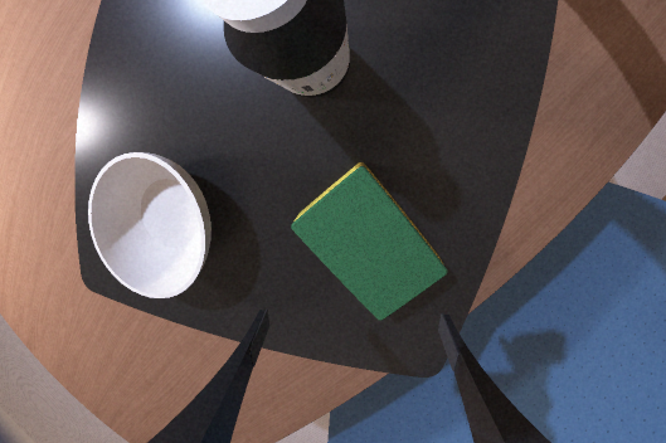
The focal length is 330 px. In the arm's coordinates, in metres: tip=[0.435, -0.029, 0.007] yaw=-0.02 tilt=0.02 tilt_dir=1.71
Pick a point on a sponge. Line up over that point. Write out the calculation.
Sponge: pixel (369, 243)
Where the gripper would land: (354, 266)
Error right in the picture ~ 0.009 m
Error up in the picture ~ 0.016 m
Picture right, in the arm's axes = (cos(yaw), sin(yaw)) = (cos(-0.02), sin(-0.02)) = (1.000, -0.020)
Picture up, in the arm's axes = (-sin(yaw), cos(yaw)) = (0.020, 1.000)
Move = error right * picture right + error up * picture up = 0.009 * (1.000, -0.020) + 0.016 * (0.020, 1.000) = (0.009, 0.016) m
New position = tip + move = (0.435, -0.029) + (0.009, 0.016) = (0.444, -0.013) m
Distance to move = sqrt(0.009**2 + 0.016**2) = 0.018 m
Lined up before moving (within 0.02 m)? 0.018 < 0.02, so yes
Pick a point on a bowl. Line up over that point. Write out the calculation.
Bowl: pixel (150, 224)
Where the gripper would land: (354, 266)
Error right in the picture ~ -0.164 m
Error up in the picture ~ 0.017 m
Picture right, in the arm's axes = (cos(yaw), sin(yaw)) = (cos(-0.02), sin(-0.02)) = (1.000, -0.020)
Picture up, in the arm's axes = (-sin(yaw), cos(yaw)) = (0.020, 1.000)
Move = error right * picture right + error up * picture up = -0.164 * (1.000, -0.020) + 0.017 * (0.020, 1.000) = (-0.164, 0.020) m
New position = tip + move = (0.435, -0.029) + (-0.164, 0.020) = (0.271, -0.009) m
Distance to move = sqrt((-0.164)**2 + 0.020**2) = 0.165 m
Lined up before moving (within 0.02 m)? 0.165 >= 0.02, so no
